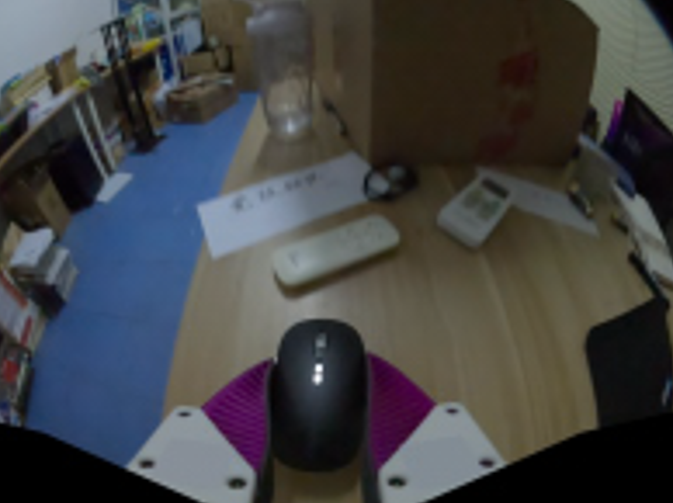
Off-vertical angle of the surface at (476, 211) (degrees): 88
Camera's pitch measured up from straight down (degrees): 41
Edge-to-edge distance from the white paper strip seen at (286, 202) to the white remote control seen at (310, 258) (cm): 4
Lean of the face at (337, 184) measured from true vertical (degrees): 89
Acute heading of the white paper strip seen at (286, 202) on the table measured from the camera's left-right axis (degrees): 30
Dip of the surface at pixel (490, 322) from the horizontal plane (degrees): 0
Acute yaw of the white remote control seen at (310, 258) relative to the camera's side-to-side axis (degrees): 27
